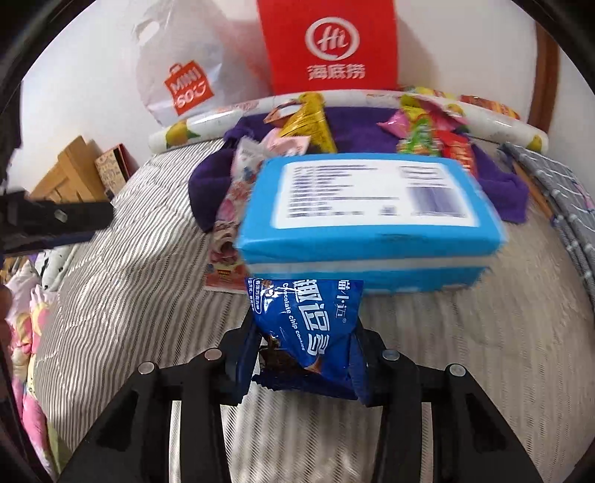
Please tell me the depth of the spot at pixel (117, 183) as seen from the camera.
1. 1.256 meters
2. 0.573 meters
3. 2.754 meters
2
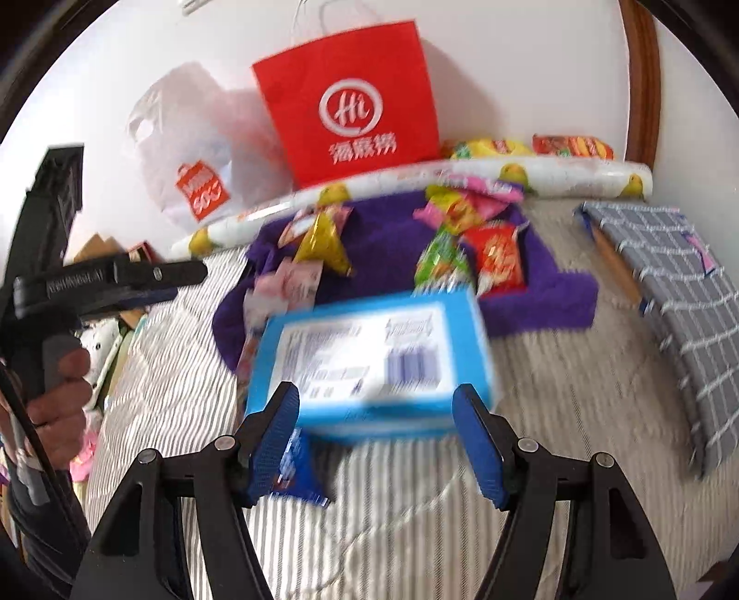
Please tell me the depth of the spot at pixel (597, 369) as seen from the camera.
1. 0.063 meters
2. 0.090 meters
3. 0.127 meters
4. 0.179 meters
4
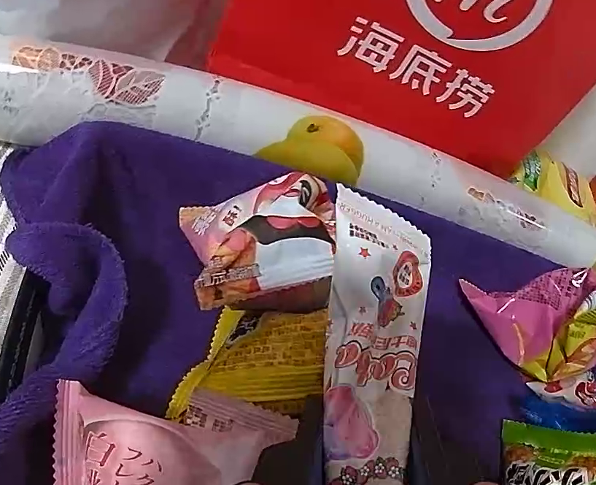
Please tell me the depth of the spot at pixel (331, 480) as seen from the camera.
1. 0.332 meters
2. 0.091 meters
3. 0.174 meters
2
